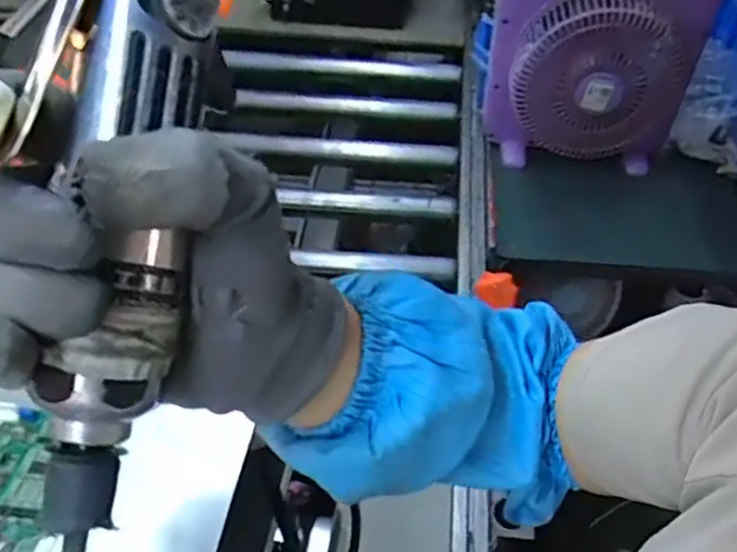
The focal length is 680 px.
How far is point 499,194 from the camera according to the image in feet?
3.65

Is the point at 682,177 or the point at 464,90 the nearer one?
the point at 682,177

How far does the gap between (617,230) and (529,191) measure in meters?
0.16

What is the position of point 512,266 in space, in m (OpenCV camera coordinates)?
(0.216, -0.014, 1.009)

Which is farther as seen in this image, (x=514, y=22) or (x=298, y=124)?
(x=298, y=124)

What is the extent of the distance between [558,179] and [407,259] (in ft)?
0.96

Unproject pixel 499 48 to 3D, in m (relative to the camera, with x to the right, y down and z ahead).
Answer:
(0.195, -0.335, 1.031)

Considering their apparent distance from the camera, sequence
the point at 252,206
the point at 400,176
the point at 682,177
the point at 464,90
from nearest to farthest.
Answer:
1. the point at 252,206
2. the point at 682,177
3. the point at 464,90
4. the point at 400,176

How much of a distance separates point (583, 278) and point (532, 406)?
0.78 metres

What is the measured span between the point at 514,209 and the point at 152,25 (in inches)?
36.33

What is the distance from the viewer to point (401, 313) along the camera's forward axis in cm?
30.0

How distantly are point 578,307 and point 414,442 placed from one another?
0.92 m

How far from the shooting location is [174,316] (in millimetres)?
214

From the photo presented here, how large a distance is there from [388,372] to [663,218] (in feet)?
3.00

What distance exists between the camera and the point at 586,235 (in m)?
1.04

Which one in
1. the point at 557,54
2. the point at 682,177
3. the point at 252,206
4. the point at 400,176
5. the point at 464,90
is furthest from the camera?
the point at 400,176

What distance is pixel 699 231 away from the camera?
1049mm

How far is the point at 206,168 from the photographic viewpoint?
194 mm

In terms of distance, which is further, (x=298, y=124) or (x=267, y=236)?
(x=298, y=124)

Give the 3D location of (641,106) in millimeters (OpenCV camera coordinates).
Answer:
(420, -259, 1041)

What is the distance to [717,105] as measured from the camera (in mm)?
1165

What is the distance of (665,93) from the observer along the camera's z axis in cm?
103.7

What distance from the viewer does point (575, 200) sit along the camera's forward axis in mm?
1095
